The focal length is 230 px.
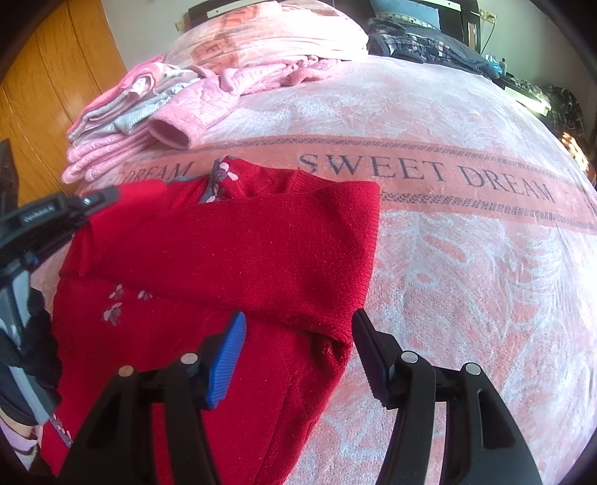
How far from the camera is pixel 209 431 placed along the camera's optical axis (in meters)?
0.12

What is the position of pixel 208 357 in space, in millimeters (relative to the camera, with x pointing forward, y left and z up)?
(78, 35, -41)

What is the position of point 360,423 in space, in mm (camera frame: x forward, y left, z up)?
(119, -42, -114)

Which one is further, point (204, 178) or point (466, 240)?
point (204, 178)

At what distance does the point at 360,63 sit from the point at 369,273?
78.5 cm

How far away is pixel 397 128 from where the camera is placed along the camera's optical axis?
0.29 meters

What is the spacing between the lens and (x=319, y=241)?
0.601 feet

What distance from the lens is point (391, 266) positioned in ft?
0.58

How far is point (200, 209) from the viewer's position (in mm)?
227

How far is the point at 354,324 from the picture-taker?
0.11m

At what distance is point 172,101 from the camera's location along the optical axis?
313 mm

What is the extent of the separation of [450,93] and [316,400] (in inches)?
26.81

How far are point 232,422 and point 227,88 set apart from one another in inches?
21.68

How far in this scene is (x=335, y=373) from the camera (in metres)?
0.14

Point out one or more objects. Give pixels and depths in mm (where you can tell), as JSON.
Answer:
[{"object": "red knit sweater", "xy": [231, 254], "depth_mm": 192}, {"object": "wooden wardrobe", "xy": [56, 82]}]

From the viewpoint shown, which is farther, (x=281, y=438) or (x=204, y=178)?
(x=204, y=178)

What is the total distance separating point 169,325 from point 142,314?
0.131 ft

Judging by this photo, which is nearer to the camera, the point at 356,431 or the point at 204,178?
the point at 356,431
